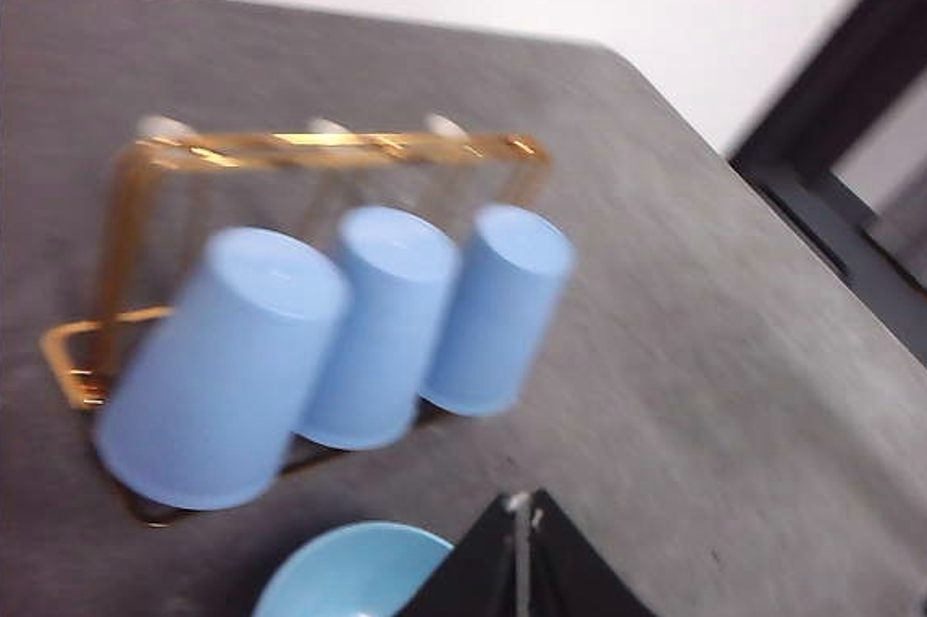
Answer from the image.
how long is the light-blue ribbed cup at [196, 423]
Use millimetres.
127mm
How wide is the light-blue ribbed cup at [196, 423] where the fingers would close on it (millimetres)?
70mm
How far is the light-blue ribbed cup at [196, 423] from me, looking through this camera (millimetres)?
305mm
What's the distance to the teal bowl at [346, 582] from the camera position (millimetres)?
361mm
